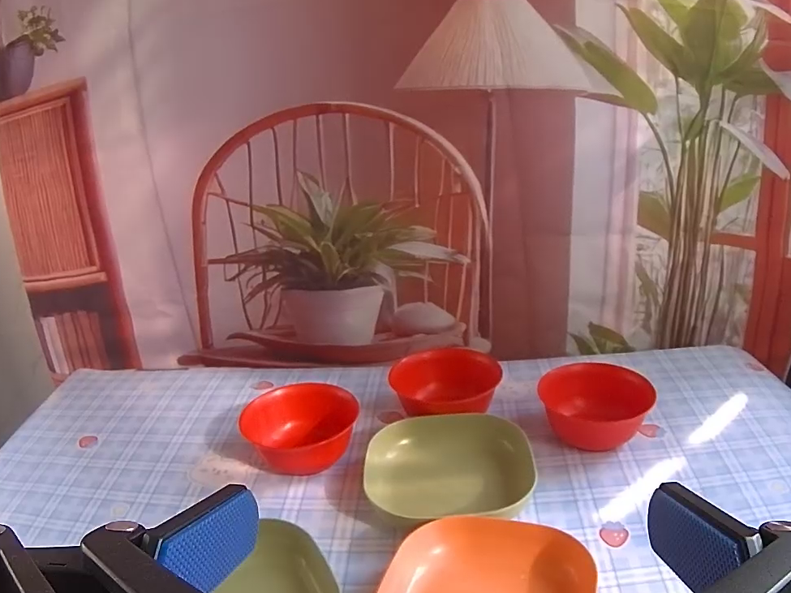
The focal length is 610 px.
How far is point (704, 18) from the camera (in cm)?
69.7
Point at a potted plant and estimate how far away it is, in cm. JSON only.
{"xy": [329, 259], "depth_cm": 84.0}
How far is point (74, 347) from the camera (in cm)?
87.0
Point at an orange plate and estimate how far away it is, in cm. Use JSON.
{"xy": [465, 586], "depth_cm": 44.3}
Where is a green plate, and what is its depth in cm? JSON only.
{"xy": [429, 468], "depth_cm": 58.2}
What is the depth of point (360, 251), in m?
0.838
